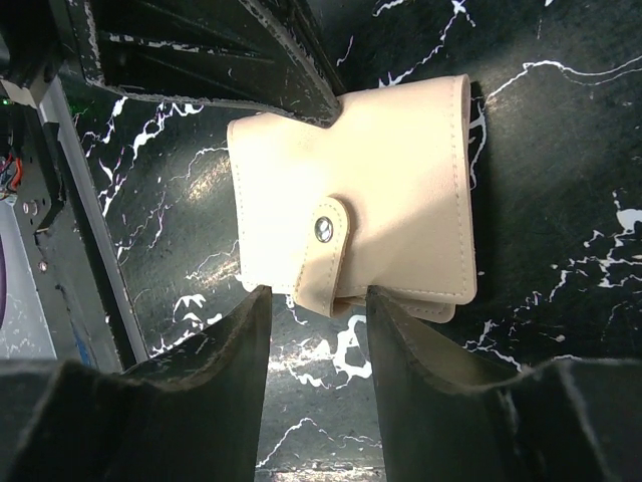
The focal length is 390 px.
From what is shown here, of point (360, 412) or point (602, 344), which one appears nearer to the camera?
point (602, 344)

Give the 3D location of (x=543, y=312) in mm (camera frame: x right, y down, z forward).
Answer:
(68, 21, 122)

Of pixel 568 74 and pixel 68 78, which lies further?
pixel 68 78

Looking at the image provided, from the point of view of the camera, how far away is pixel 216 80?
0.133 m

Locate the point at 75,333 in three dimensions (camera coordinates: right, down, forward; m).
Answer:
(-0.217, 0.077, 0.339)

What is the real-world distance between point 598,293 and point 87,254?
0.335 meters

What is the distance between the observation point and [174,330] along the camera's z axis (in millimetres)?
251

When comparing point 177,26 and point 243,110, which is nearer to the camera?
point 177,26

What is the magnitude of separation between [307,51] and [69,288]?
0.319 metres

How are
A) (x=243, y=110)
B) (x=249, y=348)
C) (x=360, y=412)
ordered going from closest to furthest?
(x=249, y=348)
(x=360, y=412)
(x=243, y=110)

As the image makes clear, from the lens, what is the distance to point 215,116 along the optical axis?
0.202 m

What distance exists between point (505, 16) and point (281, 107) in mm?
77

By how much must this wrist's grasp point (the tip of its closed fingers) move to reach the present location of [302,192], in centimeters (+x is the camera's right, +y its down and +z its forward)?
(-0.7, -4.0, 0.8)

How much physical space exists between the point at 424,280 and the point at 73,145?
0.994 ft

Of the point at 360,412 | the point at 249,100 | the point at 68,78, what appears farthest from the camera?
the point at 68,78

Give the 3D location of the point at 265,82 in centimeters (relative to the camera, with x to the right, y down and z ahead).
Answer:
(-2.0, -5.5, 13.2)

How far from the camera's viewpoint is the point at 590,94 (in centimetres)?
10.8

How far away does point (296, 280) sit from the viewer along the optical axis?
16.1cm

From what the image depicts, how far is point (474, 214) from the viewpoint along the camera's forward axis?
0.130m

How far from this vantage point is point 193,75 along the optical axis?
0.131 meters

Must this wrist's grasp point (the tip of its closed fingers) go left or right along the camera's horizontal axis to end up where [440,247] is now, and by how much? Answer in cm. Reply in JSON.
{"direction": "right", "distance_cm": 3.9}

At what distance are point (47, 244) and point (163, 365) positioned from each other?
13.89 inches

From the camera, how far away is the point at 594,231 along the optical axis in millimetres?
111

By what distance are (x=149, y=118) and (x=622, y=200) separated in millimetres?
238

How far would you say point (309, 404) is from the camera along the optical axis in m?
0.187

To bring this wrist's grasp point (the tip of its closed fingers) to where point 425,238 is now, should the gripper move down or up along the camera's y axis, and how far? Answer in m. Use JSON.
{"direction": "up", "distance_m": 0.022}

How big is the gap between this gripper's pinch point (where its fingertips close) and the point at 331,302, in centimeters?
0.5
